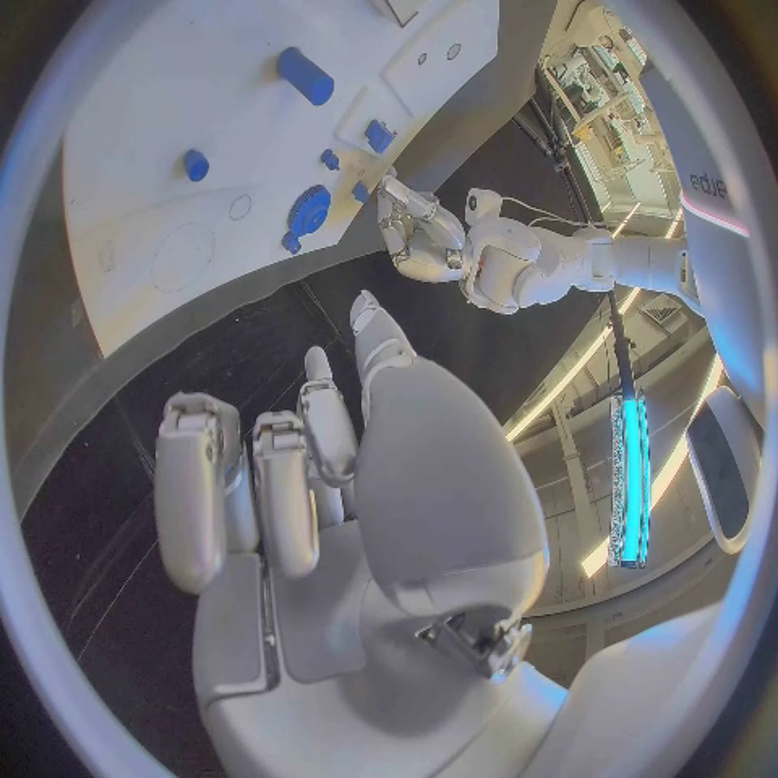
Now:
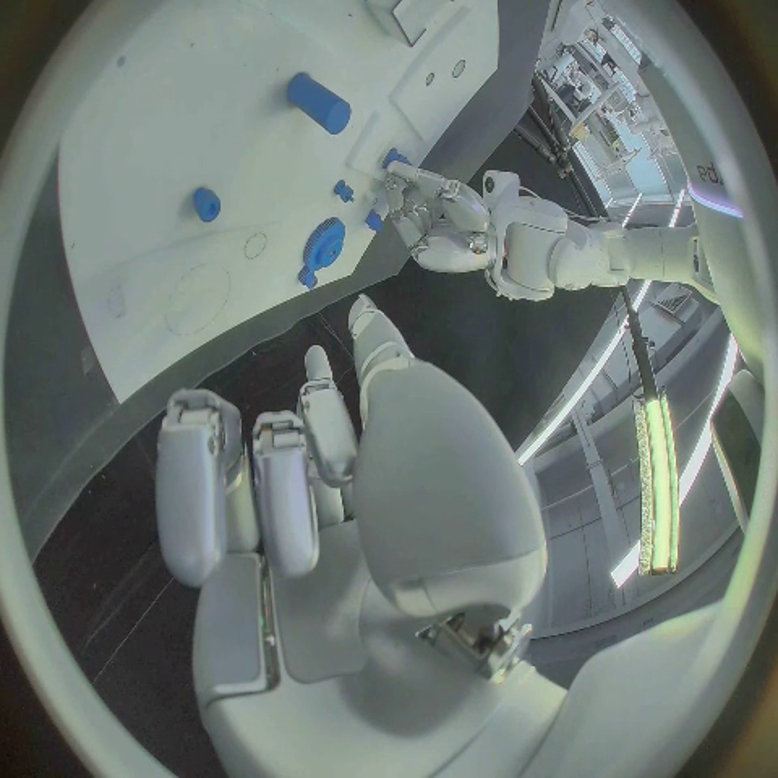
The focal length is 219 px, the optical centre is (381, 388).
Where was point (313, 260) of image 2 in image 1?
[297, 225]
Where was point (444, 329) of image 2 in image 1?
[429, 308]
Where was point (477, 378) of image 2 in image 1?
[459, 359]
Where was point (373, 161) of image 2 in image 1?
[361, 133]
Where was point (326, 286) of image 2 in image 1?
[310, 253]
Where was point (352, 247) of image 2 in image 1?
[337, 216]
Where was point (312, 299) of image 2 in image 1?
[295, 265]
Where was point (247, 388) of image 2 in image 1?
[229, 354]
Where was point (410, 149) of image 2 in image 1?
[400, 125]
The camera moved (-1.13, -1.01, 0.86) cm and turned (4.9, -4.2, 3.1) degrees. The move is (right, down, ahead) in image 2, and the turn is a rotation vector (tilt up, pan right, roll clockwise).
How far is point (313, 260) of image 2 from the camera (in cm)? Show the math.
In image 1: (297, 225)
Lens distortion: too large to triangulate
Depth by eye: about 23.9 cm
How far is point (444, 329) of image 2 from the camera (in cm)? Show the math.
In image 1: (429, 308)
Lens distortion: too large to triangulate
Depth by eye: about 104.0 cm
